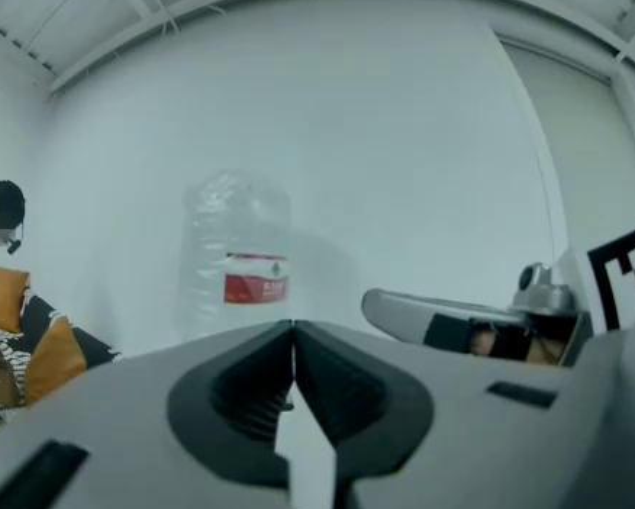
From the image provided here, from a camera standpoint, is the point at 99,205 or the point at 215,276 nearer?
the point at 215,276

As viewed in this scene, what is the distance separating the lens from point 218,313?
41.3 centimetres

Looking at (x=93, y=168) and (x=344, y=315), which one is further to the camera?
(x=93, y=168)

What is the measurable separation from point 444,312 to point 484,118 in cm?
96.2

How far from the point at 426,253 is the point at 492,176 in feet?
1.245

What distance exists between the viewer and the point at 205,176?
747mm

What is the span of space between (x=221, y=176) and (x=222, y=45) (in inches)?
42.74

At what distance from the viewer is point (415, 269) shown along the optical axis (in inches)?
25.56

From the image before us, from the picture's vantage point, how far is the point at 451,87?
661 mm

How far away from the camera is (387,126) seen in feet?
2.235

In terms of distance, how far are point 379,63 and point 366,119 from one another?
325mm

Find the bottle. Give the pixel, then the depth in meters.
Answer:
[239, 264], 0.419 meters

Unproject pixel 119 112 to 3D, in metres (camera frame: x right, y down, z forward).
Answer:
(-1.236, -0.840, 0.856)

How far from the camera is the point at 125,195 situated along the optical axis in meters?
0.794

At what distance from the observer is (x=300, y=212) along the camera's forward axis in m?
0.696

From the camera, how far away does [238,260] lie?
1.370 feet

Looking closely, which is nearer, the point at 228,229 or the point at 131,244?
the point at 228,229

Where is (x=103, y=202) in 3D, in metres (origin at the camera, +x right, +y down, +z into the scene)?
(-1.110, -0.225, 0.813)
